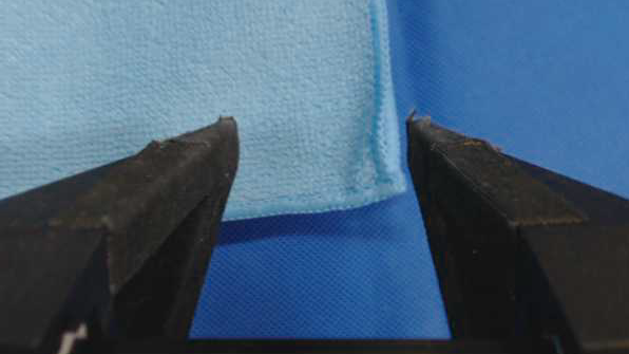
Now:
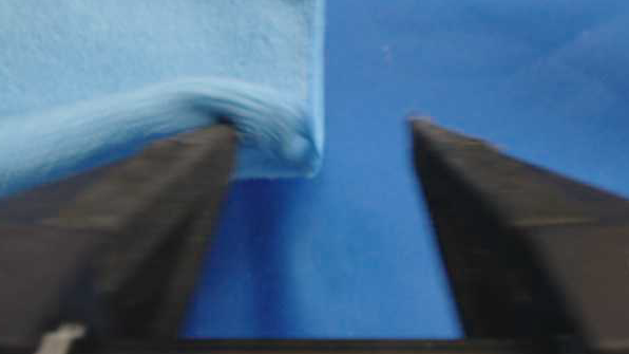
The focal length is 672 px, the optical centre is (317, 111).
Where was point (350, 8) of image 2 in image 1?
out of view
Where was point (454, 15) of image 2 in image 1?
out of view
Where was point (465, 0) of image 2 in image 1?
out of view
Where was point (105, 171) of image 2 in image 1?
on the gripper
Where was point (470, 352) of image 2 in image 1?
on the gripper
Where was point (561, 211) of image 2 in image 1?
on the gripper
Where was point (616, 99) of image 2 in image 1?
out of view
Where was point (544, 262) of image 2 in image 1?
on the gripper
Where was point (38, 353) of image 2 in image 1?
on the gripper
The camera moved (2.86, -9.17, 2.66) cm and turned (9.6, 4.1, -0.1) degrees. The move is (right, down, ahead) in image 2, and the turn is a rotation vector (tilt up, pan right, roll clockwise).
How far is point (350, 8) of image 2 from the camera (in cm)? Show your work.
In image 1: out of view, so can't triangulate
Estimated depth ≈ 25.4 cm
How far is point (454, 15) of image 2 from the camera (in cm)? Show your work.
In image 1: out of view, so can't triangulate
Estimated depth ≈ 25.8 cm
